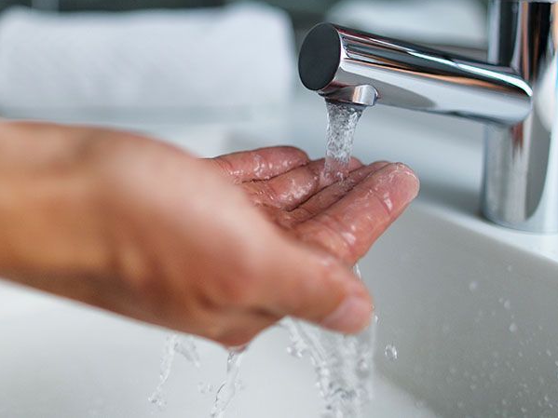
Would you mind estimating how wide the faucet spout is? 27 millimetres
Where along the depth axis is the faucet spout, counting from the camera? 493 millimetres
